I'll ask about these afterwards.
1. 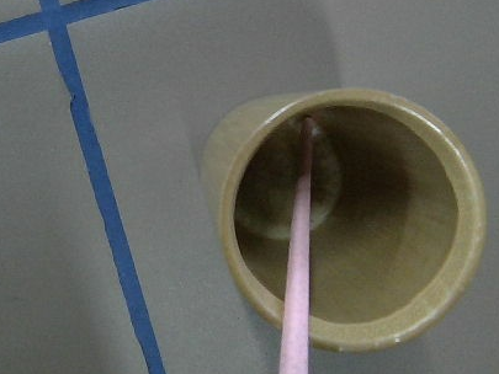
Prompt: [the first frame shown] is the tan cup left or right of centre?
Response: right

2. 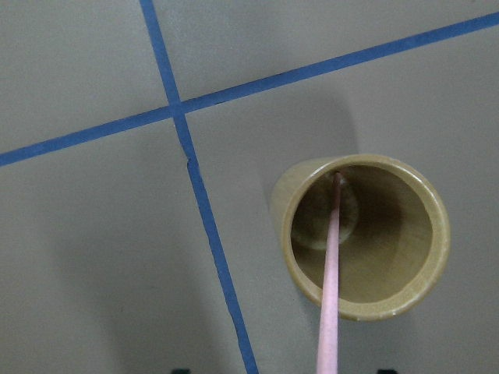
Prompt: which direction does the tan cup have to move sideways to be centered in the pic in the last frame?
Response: left

